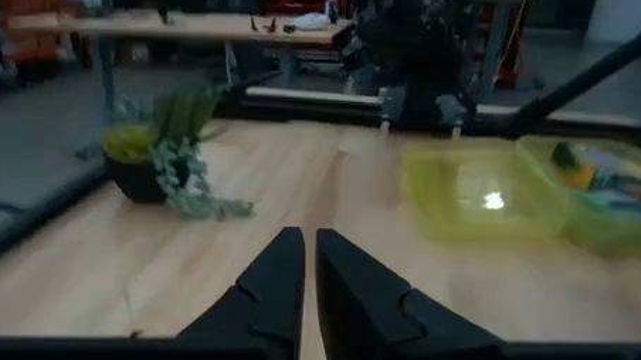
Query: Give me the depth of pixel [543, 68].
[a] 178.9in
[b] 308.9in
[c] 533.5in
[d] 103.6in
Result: a
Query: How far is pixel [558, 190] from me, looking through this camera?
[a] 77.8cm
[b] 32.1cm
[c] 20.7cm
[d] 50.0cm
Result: d
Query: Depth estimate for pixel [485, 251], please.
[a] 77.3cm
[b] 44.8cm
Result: b
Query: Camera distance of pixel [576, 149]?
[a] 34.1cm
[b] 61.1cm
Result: b
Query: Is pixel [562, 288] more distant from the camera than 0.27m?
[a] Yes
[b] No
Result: a
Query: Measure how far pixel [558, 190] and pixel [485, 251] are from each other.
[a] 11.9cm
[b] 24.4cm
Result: a
